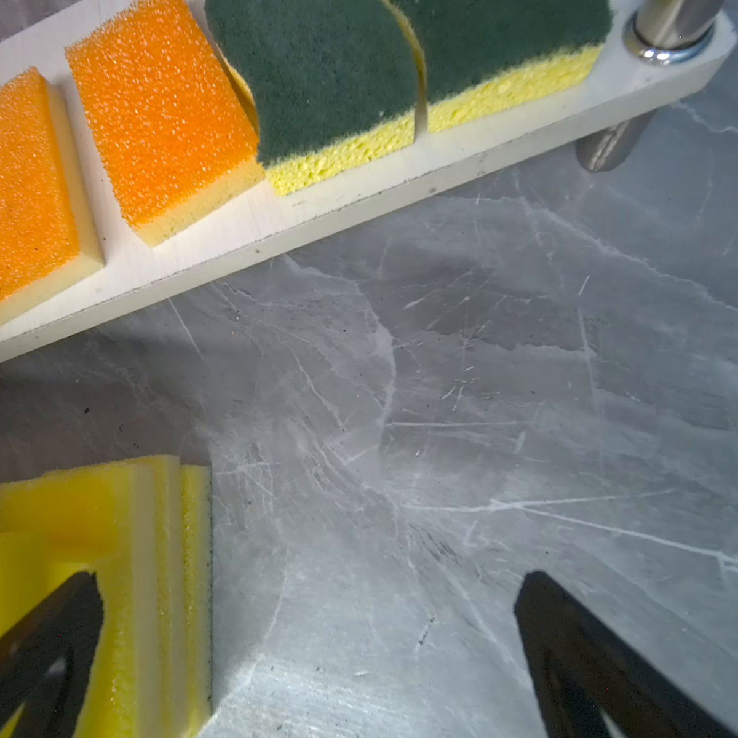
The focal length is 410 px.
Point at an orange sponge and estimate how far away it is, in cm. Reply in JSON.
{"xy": [14, 208], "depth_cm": 19.9}
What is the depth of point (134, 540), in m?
0.165
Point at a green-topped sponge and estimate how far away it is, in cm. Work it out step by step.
Pixel: (317, 57)
Opposite edges: (245, 97), (404, 38)
Size in the image = sqrt((404 - 245)^2 + (97 - 38)^2) = 170 px
Physical size: about 6.9 cm
Distance from the camera = focal length * physical size / size in the image = 410 * 6.9 / 170 = 16.6 cm
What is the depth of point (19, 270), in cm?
18.9
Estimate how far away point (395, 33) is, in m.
0.166
